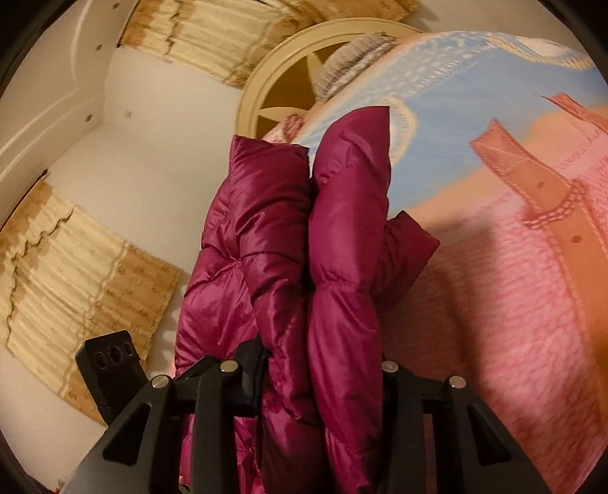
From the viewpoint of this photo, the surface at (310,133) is 87 cm away.
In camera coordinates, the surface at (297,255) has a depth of 9 cm.
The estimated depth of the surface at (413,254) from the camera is 11 cm.
